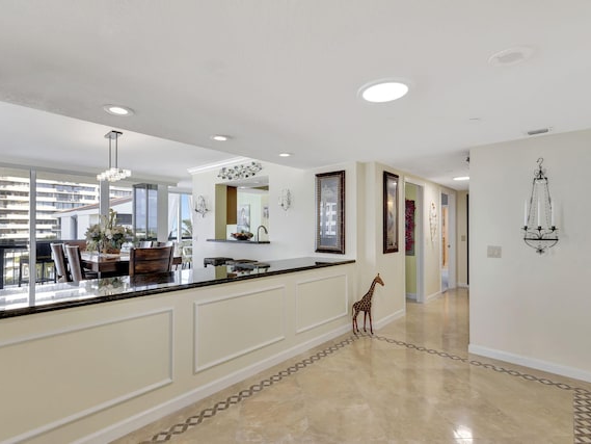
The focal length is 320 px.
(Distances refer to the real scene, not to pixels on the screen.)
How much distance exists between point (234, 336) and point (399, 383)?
1428mm

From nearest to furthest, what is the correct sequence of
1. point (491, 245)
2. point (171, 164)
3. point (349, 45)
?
point (349, 45) → point (491, 245) → point (171, 164)

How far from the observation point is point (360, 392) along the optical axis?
2.50m

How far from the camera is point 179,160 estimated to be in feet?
18.1

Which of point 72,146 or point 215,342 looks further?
point 72,146

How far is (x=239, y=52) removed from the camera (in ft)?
4.96

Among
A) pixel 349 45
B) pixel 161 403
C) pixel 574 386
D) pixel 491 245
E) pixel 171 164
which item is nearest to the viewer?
pixel 349 45

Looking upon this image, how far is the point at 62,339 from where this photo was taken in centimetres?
173

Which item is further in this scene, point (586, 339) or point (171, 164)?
point (171, 164)

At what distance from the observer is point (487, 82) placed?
1837mm

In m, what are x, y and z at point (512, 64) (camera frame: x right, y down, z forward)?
(1.11, -0.80, 1.64)

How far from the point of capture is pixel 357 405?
7.65 ft

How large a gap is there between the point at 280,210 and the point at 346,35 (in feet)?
11.5

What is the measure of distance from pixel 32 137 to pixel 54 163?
1.66m

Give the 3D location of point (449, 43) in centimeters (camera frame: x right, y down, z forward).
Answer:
(70, -81, 144)

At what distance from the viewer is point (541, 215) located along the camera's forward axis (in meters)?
2.94

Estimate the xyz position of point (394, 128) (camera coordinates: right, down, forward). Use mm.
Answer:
(829, -784, 2673)

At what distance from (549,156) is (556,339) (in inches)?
64.8

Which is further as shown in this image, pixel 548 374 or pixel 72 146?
pixel 72 146

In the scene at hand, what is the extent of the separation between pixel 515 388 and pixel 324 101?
2705 millimetres

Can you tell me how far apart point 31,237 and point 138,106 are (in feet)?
16.5

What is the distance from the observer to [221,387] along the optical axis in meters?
2.54

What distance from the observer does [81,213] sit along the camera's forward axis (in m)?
6.37
